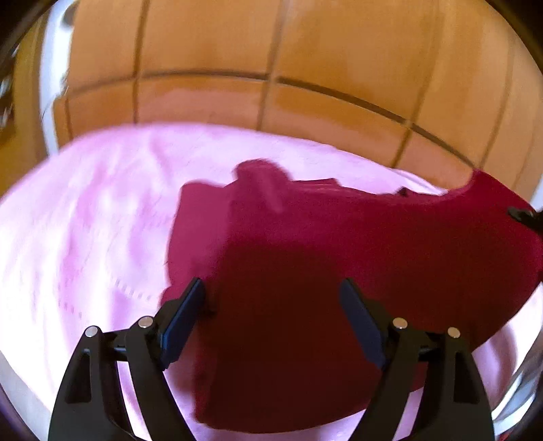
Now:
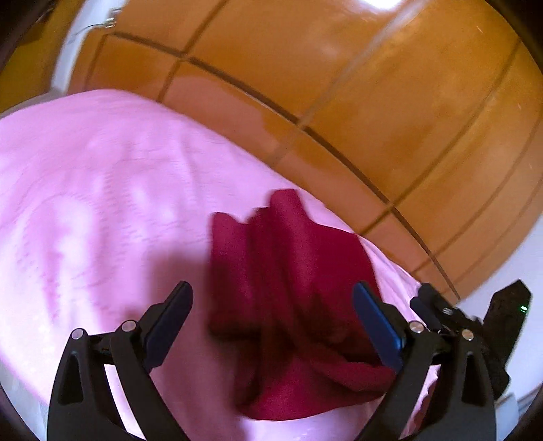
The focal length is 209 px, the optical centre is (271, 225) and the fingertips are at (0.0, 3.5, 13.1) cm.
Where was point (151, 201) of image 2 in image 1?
[117, 202]
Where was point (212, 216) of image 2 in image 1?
[181, 190]
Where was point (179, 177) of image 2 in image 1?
[146, 174]
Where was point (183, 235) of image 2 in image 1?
[148, 219]
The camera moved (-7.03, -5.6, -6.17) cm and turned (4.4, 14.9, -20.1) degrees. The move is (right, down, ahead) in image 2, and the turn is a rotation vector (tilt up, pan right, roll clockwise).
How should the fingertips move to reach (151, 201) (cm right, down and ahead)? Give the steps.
Same point in image 1: (117, 202)
Lens distortion: too large to triangulate
Depth ≈ 21.1 cm
Right of the camera ≈ -13.7 cm
Down from the camera ≈ -2.8 cm
From the fingertips = (right, down, depth) − fingertips = (-13.7, -2.8, 21.1) − (0.0, 3.5, 13.1) = (-13.7, -6.3, 8.0) cm
Would closing now pinch that exact spot? no
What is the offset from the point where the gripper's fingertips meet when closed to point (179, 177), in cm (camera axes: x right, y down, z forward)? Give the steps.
Same point in image 1: (146, 174)
Lens distortion: too large to triangulate
Depth ≈ 26.8 cm
Right of the camera ≈ -13.0 cm
Down from the camera ≈ -6.7 cm
From the fingertips = (right, down, depth) − fingertips = (-13.0, -6.7, 26.8) − (0.0, 3.5, 13.1) = (-13.0, -10.2, 13.7) cm
Would closing now pinch that exact spot? no
